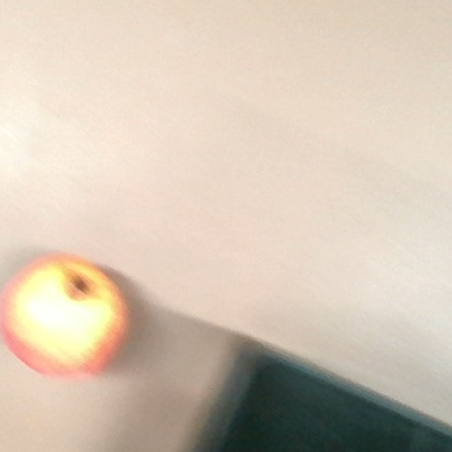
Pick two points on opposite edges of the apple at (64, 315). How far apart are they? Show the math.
True span ≈ 7.6 cm
Opposite edges: (20, 360), (106, 274)
Span in pixels = √((106 - 20)² + (360 - 274)²) = 122 px
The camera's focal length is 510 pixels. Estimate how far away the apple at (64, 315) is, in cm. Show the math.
Distance = focal length × true span / span in pixels = 510 × 7.6 / 122 = 31.8 cm
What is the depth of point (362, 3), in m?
0.338
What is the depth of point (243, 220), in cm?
35.9
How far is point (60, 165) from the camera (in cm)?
36.4
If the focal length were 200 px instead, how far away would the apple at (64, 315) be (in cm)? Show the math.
Distance = focal length × true span / span in pixels = 200 × 7.6 / 122 = 12.5 cm
